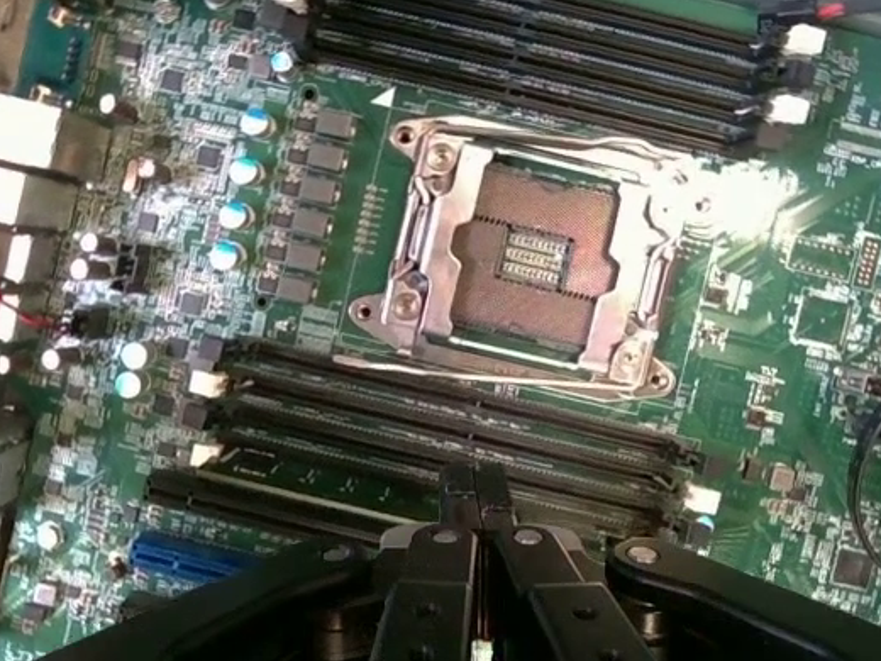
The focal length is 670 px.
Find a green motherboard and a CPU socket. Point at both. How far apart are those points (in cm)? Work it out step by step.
Green motherboard: at (819, 292), depth ≈ 20.4 cm
CPU socket: at (532, 263), depth ≈ 20.5 cm
Gap across the image ≈ 8.9 cm
Depth gap = 20.5 - 20.4 = 0.1 cm
Straight-line distance = √(gap across the image² + depth gap²) = √(8.9² + 0.1²) = 8.9 cm
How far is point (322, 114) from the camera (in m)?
0.199
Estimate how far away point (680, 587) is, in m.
0.093
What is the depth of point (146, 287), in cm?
20.9
